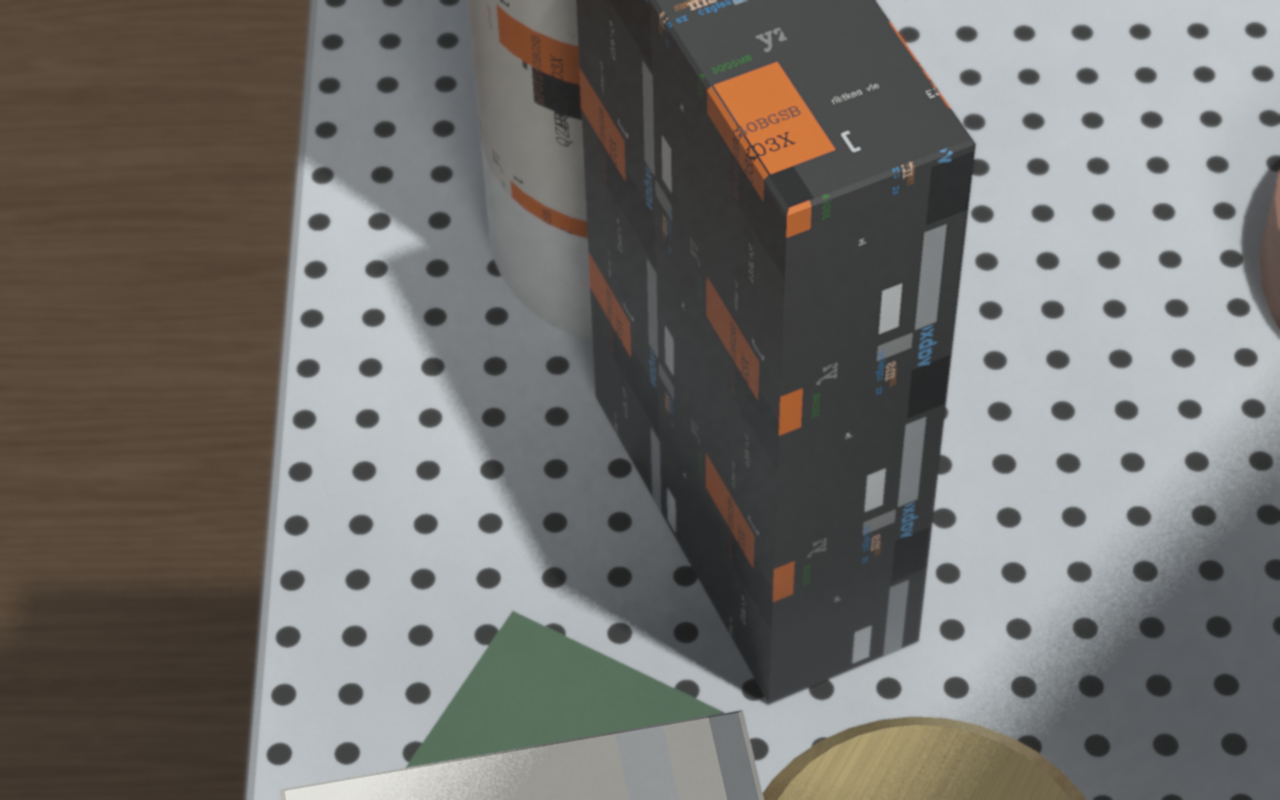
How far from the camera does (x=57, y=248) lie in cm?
181.8

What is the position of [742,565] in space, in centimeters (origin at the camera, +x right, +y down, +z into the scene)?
(2.2, 3.5, 64.8)

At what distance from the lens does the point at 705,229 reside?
1.905 ft

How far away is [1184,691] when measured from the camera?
0.67 meters

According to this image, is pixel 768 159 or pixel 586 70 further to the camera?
pixel 586 70

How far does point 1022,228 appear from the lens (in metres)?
0.75

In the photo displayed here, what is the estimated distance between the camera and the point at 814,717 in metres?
0.67

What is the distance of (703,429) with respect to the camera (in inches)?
25.06

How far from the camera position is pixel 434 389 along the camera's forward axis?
72.2 cm

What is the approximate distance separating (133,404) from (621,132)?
1176 millimetres

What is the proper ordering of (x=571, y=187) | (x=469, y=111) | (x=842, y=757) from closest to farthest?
(x=842, y=757), (x=571, y=187), (x=469, y=111)

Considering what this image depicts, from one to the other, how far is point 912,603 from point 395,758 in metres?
0.12

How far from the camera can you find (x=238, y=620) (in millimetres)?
1665

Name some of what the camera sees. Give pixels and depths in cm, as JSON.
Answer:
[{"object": "box", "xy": [777, 306], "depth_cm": 55.5}]

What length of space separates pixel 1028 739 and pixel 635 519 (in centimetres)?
10.4

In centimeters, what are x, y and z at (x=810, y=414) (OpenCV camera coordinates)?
(3.3, 0.3, 58.4)

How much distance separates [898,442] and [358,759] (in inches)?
5.73

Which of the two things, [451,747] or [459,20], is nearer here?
[451,747]
